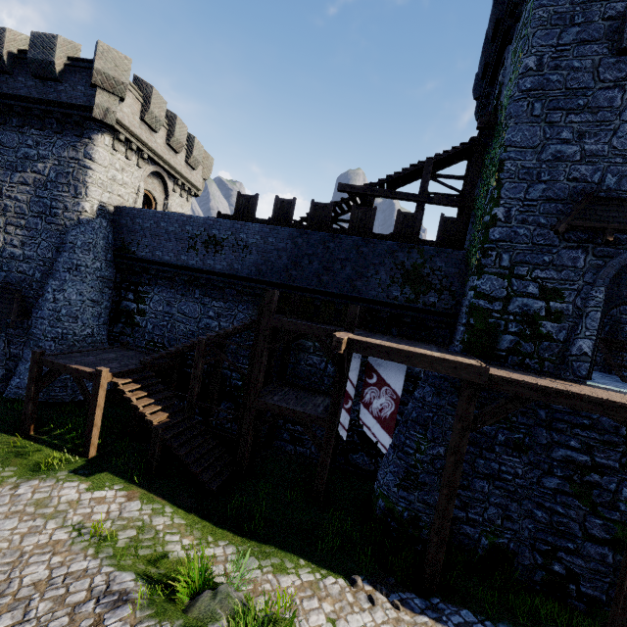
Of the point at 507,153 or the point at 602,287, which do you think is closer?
the point at 602,287

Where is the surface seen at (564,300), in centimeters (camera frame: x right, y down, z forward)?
(789, -42, 984)

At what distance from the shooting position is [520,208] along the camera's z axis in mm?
10281

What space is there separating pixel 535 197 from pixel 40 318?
69.2 feet

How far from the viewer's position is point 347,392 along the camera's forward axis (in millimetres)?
8984

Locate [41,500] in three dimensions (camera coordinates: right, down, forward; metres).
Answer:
(-7.65, 5.25, 8.82)

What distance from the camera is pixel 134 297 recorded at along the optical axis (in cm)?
1703

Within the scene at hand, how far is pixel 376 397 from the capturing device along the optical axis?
905cm

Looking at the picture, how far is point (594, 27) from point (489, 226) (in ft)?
21.7

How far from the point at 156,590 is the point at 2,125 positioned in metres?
21.2

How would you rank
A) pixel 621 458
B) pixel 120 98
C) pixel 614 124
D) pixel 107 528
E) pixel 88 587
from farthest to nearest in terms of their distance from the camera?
pixel 120 98 > pixel 614 124 > pixel 621 458 > pixel 107 528 > pixel 88 587

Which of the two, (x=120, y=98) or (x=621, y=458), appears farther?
(x=120, y=98)

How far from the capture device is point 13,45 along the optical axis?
47.8 feet

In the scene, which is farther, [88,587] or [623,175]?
[623,175]

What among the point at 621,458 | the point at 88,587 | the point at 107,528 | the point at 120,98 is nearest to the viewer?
the point at 88,587

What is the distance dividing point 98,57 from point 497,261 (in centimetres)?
1878

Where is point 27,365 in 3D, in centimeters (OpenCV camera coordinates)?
(-1354, 249, 1487)

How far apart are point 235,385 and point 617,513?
14.3 metres

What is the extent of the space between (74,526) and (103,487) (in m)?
1.58

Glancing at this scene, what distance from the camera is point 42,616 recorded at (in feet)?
18.6

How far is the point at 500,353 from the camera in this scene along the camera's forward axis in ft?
34.1

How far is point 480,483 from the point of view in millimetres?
9625

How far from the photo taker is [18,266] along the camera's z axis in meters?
15.6
